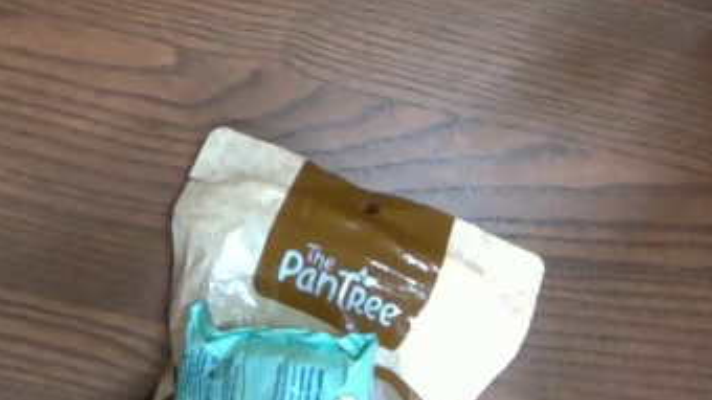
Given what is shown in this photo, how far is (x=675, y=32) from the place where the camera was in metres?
0.34

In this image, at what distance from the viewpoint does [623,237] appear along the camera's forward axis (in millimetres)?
329

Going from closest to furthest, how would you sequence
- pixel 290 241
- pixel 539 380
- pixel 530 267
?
pixel 290 241
pixel 530 267
pixel 539 380

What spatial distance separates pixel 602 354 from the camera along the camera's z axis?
0.32 metres

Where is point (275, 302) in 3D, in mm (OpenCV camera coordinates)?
(-33, 41, 270)

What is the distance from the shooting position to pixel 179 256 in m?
0.28

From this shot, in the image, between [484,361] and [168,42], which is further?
[168,42]

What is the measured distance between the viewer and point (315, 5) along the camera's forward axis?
1.036 ft

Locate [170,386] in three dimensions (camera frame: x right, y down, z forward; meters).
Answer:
(-0.075, 0.075, 0.266)

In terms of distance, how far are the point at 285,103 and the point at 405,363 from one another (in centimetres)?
12.6

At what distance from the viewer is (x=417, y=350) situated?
0.904 feet

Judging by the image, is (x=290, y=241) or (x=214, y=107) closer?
(x=290, y=241)

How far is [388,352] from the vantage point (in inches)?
10.71

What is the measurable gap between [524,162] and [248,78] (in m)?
0.13

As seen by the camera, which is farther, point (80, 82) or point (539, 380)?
point (539, 380)

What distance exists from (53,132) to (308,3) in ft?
0.43

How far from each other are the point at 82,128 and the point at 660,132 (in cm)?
26.9

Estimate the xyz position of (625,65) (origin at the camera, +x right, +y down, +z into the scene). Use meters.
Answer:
(0.127, -0.064, 0.336)

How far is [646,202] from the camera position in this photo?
0.33 metres

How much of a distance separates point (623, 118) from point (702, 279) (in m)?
0.09

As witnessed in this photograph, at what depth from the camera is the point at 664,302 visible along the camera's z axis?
12.98 inches

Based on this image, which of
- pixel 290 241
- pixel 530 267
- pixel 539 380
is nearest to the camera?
pixel 290 241

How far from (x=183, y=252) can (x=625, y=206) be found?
0.20 m
